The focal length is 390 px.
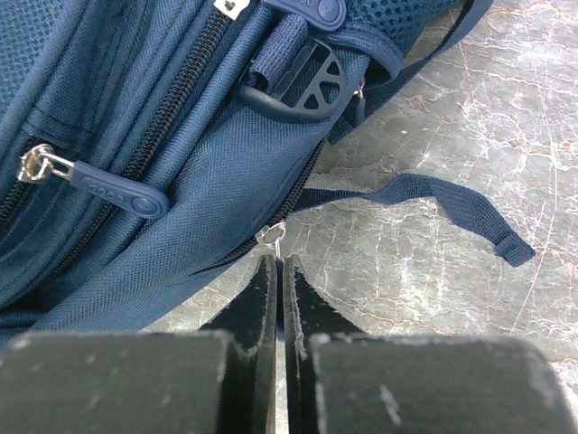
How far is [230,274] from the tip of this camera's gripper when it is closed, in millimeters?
95

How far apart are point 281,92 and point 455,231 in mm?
149

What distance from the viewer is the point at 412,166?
234mm

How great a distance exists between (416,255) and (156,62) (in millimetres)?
172

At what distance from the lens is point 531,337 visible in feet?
0.701

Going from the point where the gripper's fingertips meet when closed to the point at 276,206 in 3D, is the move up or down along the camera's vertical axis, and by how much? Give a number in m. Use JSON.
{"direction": "up", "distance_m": 0.021}

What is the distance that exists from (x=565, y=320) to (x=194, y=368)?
245 millimetres

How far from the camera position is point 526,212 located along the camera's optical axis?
0.223 meters

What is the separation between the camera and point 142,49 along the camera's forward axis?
0.122 m

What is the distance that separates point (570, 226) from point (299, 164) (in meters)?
0.175

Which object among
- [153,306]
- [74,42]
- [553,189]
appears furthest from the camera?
[553,189]

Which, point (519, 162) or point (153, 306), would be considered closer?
point (153, 306)

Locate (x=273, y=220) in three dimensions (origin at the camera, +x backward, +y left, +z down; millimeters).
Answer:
(-156, 6, 1)

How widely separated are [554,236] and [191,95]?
21.1cm

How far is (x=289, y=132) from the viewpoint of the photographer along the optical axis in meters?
0.131

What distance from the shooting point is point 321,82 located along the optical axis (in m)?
0.124

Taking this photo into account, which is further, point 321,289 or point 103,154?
point 321,289

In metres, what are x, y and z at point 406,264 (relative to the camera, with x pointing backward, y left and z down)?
(-0.226, -0.068, 0.027)

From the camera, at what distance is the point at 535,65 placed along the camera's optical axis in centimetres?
23.5

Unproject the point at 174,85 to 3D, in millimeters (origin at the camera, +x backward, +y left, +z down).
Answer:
(-124, 36, -42)

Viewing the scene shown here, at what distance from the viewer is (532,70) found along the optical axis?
0.235m

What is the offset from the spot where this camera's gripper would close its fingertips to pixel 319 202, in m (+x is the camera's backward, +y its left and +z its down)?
(-0.085, -0.021, -0.026)

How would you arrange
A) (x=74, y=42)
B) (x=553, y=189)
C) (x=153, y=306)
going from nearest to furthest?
(x=74, y=42) → (x=153, y=306) → (x=553, y=189)

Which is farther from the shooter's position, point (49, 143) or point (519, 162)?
point (519, 162)

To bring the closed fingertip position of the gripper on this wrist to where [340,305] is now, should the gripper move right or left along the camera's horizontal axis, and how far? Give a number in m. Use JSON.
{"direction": "right", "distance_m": 0.033}

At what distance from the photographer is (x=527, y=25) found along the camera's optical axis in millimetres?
239

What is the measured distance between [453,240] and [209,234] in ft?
0.499
